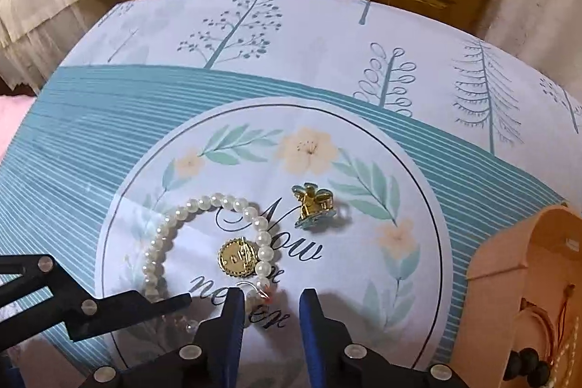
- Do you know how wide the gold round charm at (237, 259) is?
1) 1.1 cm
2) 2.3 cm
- 2)
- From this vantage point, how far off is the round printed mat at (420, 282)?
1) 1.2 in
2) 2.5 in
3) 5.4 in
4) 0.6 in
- 3)
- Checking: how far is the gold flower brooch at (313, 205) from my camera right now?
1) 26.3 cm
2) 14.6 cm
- 2)
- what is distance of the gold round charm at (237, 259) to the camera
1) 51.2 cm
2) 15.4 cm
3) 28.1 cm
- 2)
